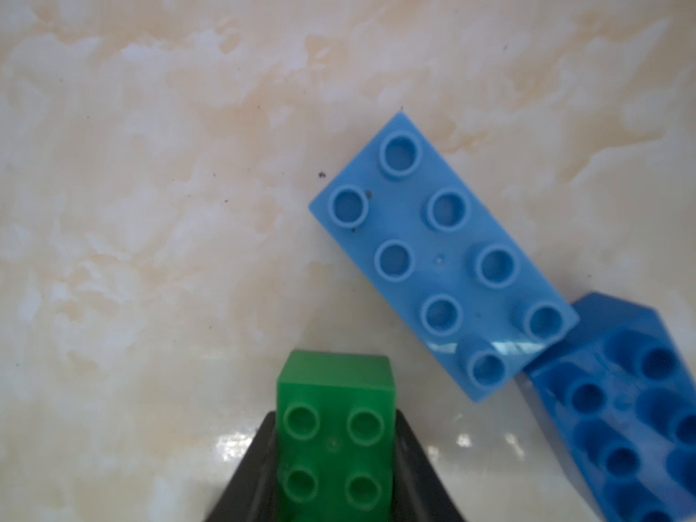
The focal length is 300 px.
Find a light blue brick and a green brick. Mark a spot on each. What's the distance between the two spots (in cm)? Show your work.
Light blue brick: at (398, 209), depth ≈ 7.3 cm
Green brick: at (334, 390), depth ≈ 7.9 cm
Gap in the image plane ≈ 4.5 cm
Depth gap = 7.9 - 7.3 = 0.6 cm
Distance = √(gap in the image plane² + depth gap²) = √(4.5² + 0.6²) = 4.5 cm
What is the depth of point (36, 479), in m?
0.116
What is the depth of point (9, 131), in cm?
10.5
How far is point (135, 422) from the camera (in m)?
0.110
